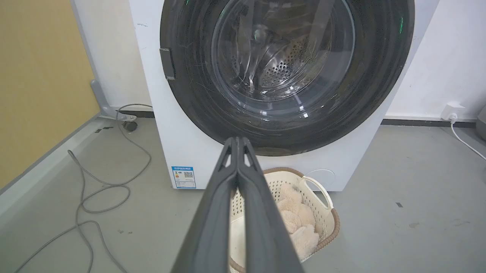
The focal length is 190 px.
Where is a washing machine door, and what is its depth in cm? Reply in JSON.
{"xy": [189, 94], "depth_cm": 42.2}
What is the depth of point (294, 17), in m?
0.39
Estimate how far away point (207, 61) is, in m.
0.41
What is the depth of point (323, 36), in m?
0.41
